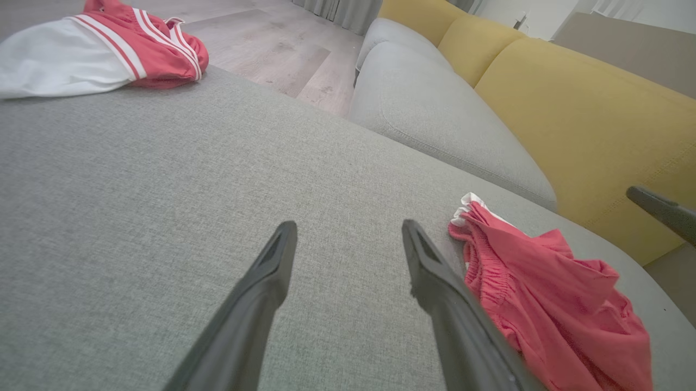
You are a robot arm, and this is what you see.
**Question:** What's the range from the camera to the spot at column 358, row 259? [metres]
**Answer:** around 0.212m

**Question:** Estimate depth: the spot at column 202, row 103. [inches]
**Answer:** around 11.2in

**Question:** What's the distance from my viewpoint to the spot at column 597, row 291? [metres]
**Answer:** around 0.200m

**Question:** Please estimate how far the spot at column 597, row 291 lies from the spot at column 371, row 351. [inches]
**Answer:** around 7.2in

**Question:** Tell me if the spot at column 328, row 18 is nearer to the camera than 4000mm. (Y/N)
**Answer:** Y

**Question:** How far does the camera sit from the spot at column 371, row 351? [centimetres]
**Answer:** around 17.0cm

